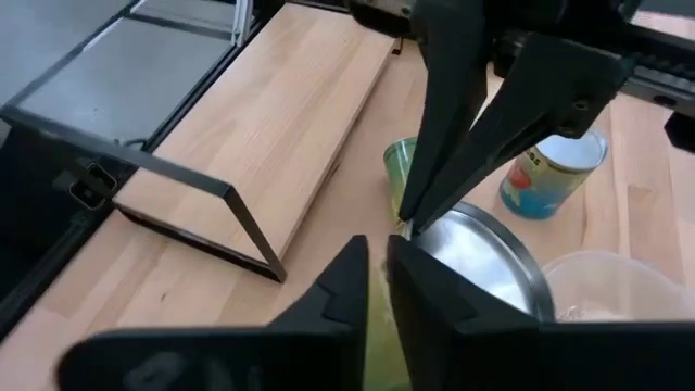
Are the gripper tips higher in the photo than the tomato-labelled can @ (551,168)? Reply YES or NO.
NO
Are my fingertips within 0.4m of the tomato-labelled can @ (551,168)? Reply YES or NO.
YES
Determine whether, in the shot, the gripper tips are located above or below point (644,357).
above
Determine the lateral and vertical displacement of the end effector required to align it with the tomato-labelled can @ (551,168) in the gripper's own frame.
right 0.178m; down 0.035m
